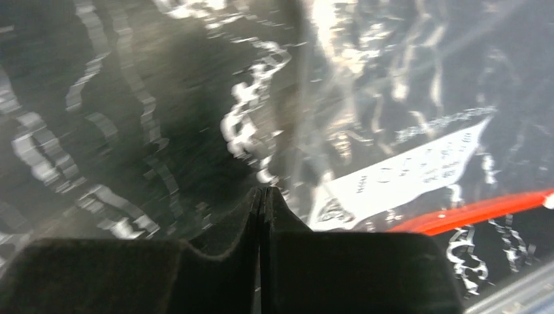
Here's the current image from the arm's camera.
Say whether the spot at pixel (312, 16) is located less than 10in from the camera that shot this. yes
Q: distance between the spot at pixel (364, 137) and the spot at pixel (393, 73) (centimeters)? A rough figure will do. 4
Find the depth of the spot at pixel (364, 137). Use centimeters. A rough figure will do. 19
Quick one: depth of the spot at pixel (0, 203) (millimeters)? 146
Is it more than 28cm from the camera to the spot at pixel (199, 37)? no
